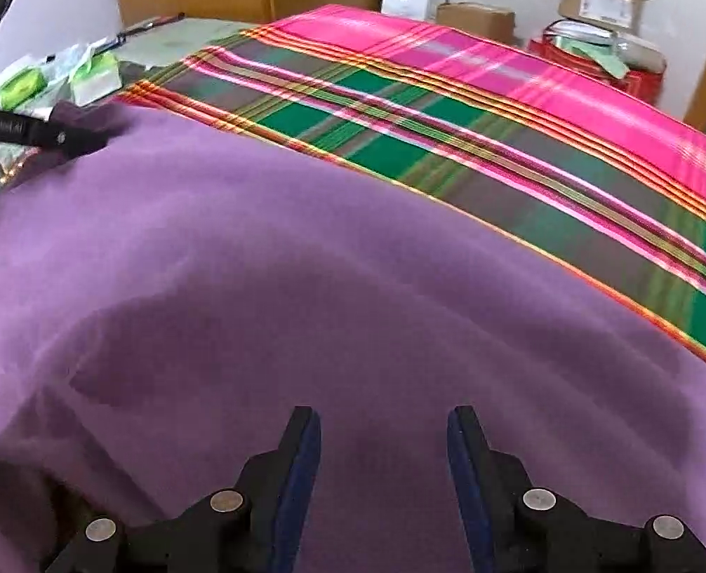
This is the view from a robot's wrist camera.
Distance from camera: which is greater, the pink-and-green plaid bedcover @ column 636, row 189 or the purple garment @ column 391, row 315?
the pink-and-green plaid bedcover
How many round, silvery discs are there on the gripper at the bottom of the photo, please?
There are four round, silvery discs on the gripper.
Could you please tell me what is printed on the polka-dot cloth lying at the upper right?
The cloth there actually has a plaid pattern rather than polka dots.
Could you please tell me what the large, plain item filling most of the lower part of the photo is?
It is a large piece of purple fabric, possibly a garment or a cover.
